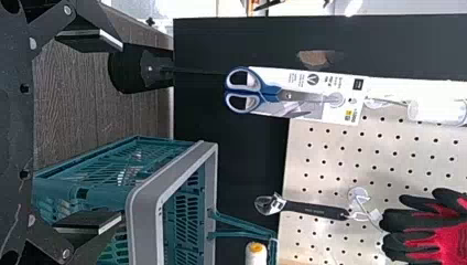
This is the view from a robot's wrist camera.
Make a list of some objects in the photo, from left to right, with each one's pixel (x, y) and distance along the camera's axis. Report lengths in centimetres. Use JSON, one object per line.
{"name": "teal plastic basket", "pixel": [105, 177], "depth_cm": 26.6}
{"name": "black cylindrical object", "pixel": [137, 69], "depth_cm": 41.1}
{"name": "blue handled scissors", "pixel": [246, 91], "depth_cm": 37.2}
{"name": "white pegboard", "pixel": [390, 156], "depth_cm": 41.7}
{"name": "red black work glove", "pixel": [434, 232], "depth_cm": 32.3}

